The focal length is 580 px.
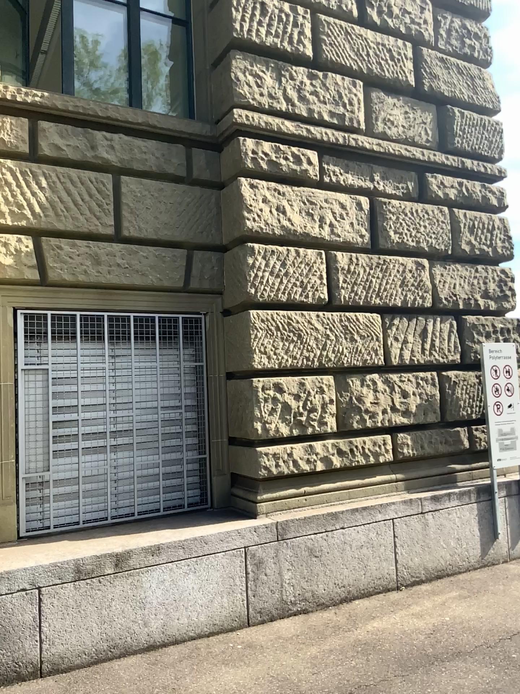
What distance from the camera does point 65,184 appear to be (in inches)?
159

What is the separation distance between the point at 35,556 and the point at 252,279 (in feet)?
7.63

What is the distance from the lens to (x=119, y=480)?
14.1 ft

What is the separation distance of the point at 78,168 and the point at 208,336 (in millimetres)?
1538

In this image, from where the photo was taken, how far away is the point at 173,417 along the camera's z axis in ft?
14.7

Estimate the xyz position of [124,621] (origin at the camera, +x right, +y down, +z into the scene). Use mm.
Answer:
(-801, 1676, 3445)

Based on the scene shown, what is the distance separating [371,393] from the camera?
15.6 ft

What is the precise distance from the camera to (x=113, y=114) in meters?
4.23

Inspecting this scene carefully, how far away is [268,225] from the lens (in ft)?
14.5

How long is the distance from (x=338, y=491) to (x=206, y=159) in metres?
2.81

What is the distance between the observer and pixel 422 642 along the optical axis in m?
3.51

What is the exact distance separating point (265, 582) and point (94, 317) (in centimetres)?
223

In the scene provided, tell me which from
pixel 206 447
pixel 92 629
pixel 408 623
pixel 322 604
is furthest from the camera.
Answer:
pixel 206 447

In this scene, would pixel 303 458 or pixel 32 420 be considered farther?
pixel 303 458

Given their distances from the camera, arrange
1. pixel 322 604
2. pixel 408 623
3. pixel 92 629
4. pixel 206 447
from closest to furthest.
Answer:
pixel 92 629
pixel 408 623
pixel 322 604
pixel 206 447

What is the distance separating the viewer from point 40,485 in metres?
3.95

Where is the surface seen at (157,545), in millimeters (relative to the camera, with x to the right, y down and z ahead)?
(-635, 1281, 3607)

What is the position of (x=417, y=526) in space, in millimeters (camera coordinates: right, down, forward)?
(1257, 1480, 4590)

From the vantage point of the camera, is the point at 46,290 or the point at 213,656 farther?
the point at 46,290

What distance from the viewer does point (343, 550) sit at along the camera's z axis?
4262mm

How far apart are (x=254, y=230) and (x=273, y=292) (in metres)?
0.49

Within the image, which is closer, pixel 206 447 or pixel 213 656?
pixel 213 656

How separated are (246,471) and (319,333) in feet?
3.96
